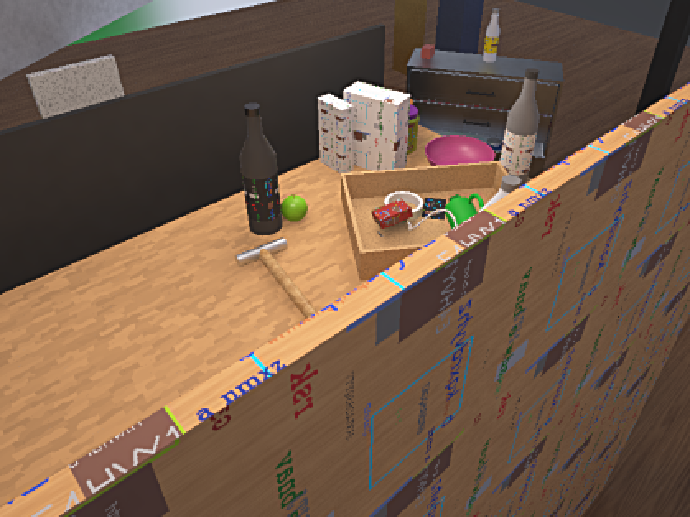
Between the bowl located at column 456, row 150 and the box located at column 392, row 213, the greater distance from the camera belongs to the bowl.
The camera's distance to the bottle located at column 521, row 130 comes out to 4.3 feet.
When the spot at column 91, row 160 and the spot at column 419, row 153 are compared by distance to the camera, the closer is the spot at column 91, row 160.
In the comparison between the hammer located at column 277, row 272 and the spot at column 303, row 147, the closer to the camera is the hammer located at column 277, row 272.
